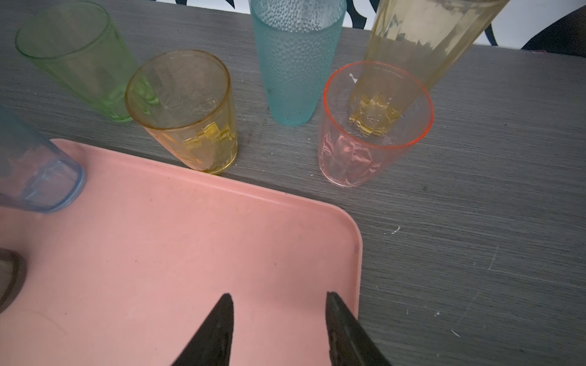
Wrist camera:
* **the dimpled teal tumbler at pixel x=294, y=63 separation from fingertips (inches):** 7
* **alignment offset from the gripper's centerline to the tall amber tumbler at pixel x=421, y=41 (inches):** 4 right; 4 up
* **end effector centering move for the green tumbler at pixel x=79, y=60 (inches):** 7 left; 4 up
* **forward reach from fingertips to the tall amber tumbler at pixel x=421, y=41 (inches):** 5
* **the green tumbler at pixel x=79, y=60 forward distance from tips along the gripper's axis (inches):** 6
